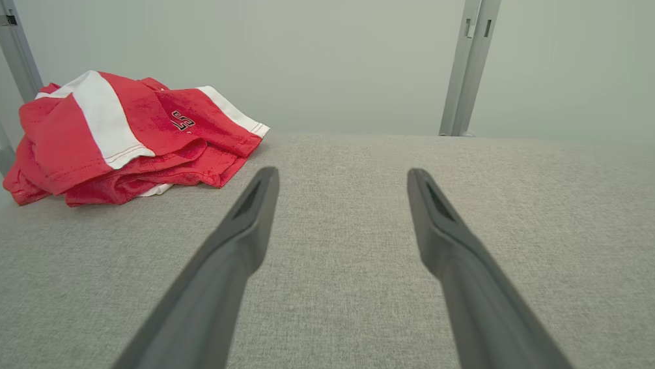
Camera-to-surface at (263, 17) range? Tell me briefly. Approximately 63.7 cm.
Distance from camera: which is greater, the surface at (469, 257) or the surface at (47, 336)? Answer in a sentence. My answer is the surface at (47, 336).
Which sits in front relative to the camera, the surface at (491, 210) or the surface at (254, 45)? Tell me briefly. the surface at (491, 210)
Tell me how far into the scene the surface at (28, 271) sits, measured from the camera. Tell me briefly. Looks like 24.8 cm.
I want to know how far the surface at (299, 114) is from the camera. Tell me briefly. Looks like 75.2 cm.
